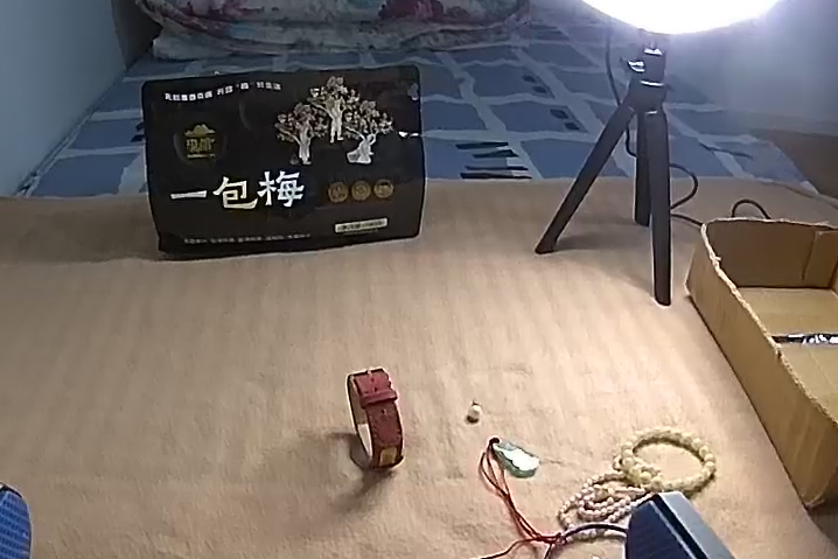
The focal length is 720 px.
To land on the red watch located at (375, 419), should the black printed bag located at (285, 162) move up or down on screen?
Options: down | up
down
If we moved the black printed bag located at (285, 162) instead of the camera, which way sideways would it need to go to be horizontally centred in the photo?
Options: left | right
right
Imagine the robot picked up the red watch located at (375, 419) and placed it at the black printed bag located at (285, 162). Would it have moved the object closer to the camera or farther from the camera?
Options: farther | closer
farther
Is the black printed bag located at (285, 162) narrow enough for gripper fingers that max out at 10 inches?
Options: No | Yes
Yes
